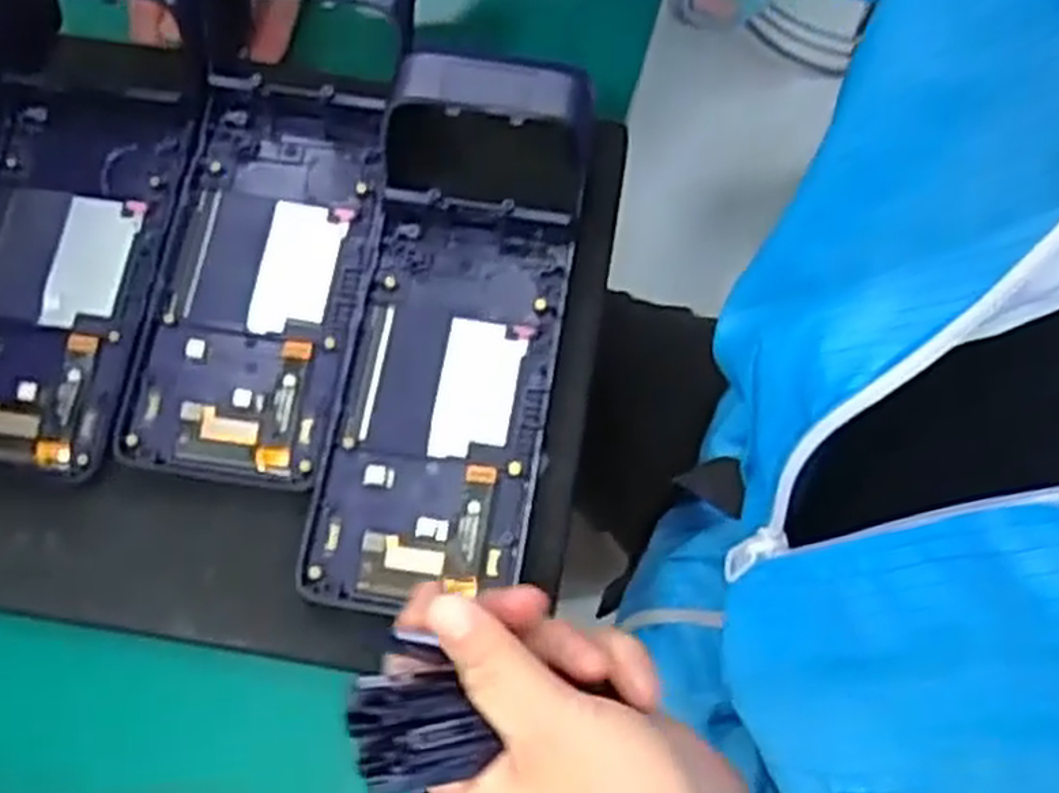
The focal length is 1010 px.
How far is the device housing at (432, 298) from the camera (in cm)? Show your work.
Opposite edges: (485, 57), (386, 613)
Real size ≈ 21.3 cm
Apparent size = √((485 − 386)² + (613 − 57)²) = 565 px
Distance from the camera = focal length × real size ÷ apparent size = 1010 × 21.3 ÷ 565 = 38.1 cm
